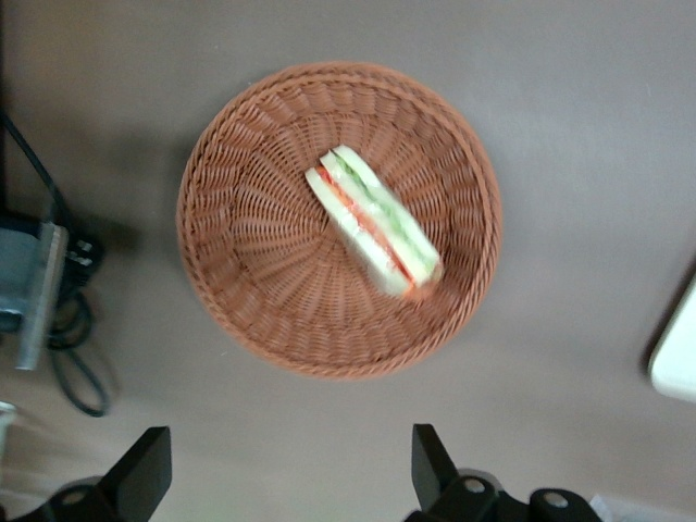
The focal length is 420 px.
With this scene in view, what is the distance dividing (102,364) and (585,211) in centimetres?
55.6

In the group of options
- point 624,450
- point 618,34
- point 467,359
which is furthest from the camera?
point 624,450

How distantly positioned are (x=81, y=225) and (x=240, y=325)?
20.0 centimetres

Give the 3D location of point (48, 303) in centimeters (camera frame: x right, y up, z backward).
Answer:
(-27.4, -3.4, -38.0)

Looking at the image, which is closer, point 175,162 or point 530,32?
point 530,32

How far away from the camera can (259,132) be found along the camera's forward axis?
384 mm

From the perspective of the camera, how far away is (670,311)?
0.457 m

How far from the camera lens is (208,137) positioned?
354mm

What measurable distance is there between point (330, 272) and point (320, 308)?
0.139ft

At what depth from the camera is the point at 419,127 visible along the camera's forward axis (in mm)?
371

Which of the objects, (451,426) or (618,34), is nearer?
(618,34)

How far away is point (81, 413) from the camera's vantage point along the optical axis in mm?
510

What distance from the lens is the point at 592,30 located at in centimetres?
37.4

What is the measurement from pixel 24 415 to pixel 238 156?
42.7cm

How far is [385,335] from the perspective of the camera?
1.435 feet

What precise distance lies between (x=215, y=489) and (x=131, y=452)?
496mm

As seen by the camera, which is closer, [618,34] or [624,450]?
[618,34]

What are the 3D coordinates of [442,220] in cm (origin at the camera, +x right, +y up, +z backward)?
(9.0, 4.5, -41.5)

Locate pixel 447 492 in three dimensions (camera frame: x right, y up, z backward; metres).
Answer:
(0.024, -0.057, -0.105)

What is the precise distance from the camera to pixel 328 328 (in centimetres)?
45.2

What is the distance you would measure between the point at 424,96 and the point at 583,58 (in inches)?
6.49

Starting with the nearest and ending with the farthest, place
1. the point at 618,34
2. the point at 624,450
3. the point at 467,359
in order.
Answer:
1. the point at 618,34
2. the point at 467,359
3. the point at 624,450

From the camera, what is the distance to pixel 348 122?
15.12 inches
